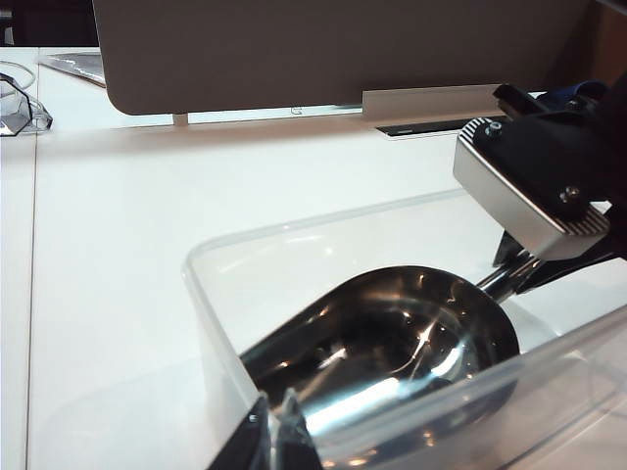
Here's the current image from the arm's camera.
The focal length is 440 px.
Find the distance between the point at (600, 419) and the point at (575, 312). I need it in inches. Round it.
approx 4 inches
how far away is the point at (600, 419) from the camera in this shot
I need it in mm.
It's roughly 284 millimeters from the lens.
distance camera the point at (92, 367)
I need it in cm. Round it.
29 centimeters from the camera.
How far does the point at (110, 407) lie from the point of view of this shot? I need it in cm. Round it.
Maybe 26 centimeters.
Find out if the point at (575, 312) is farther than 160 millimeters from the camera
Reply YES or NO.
YES.
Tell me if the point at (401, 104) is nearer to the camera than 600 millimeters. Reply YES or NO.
NO.
